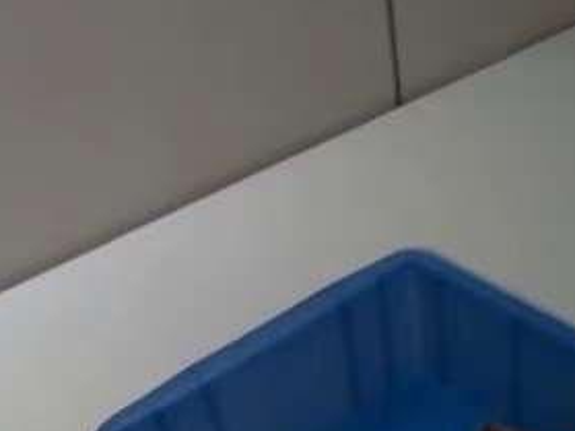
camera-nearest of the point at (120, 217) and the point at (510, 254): The point at (510, 254).
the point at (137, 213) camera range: 59.4 centimetres.
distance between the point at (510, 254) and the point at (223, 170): 23.3 centimetres.
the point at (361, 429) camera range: 38.0 centimetres.
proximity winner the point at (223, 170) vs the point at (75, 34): The point at (75, 34).
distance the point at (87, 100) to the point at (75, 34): 4.4 centimetres.
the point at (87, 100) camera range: 54.3 centimetres.
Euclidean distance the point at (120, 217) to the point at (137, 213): 1.3 centimetres.
